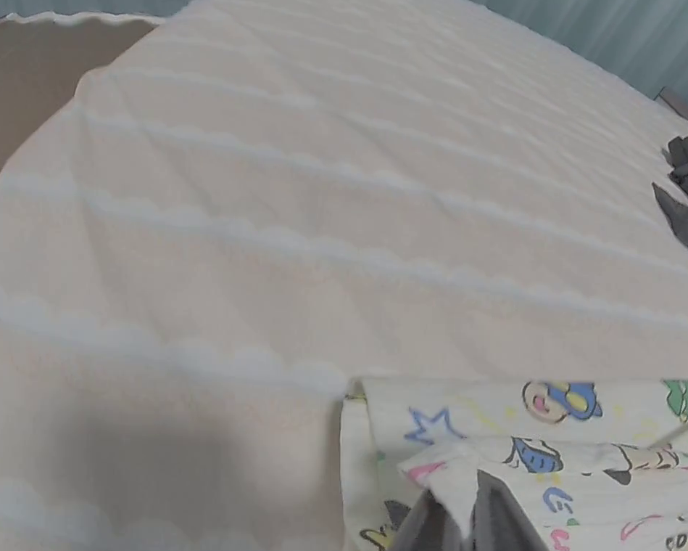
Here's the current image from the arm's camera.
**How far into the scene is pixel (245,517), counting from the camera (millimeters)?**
Somewhere near 132 mm.

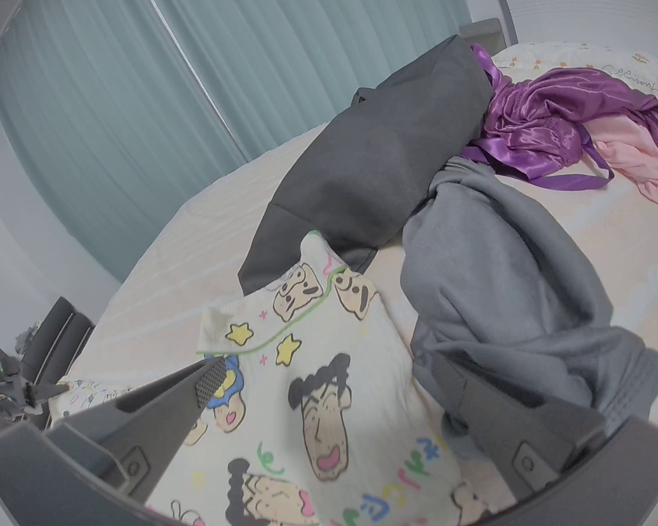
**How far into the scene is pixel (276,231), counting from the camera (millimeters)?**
Somewhere near 180 mm.

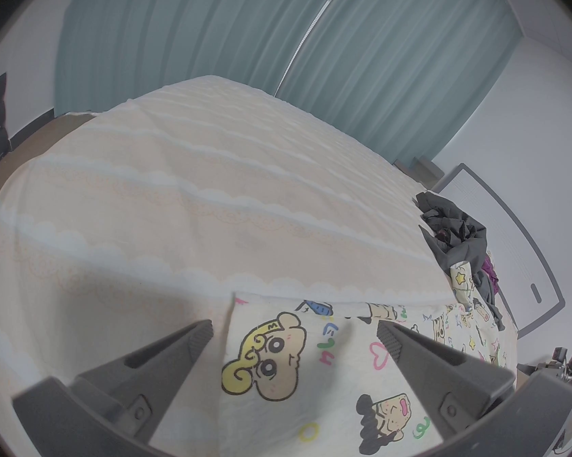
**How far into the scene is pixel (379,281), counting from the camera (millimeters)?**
Somewhere near 159 mm.

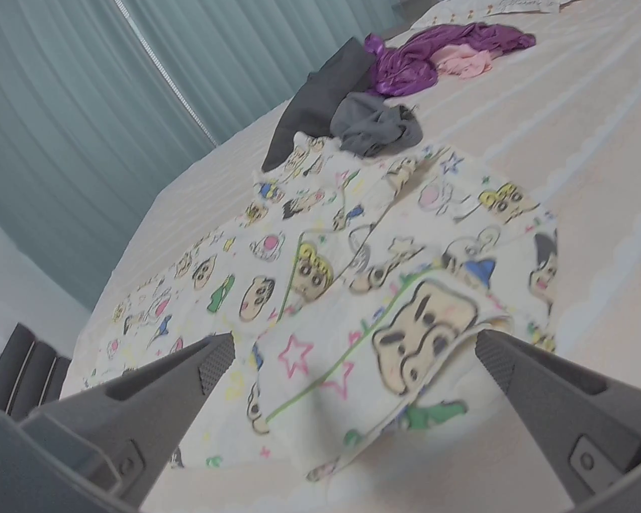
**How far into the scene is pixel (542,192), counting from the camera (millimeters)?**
Somewhere near 152 mm.

